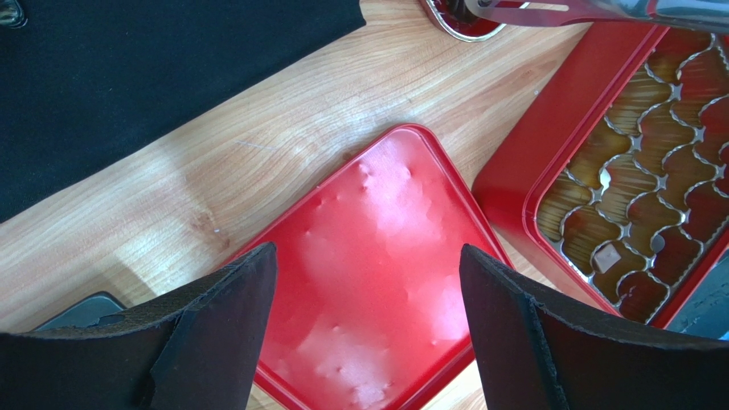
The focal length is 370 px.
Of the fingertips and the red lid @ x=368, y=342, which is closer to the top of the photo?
the fingertips

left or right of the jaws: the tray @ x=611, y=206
right

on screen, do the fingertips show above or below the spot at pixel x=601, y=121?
below

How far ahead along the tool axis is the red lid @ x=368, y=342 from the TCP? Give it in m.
around 0.015 meters

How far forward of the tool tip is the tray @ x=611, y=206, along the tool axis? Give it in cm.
around 9.5 centimeters

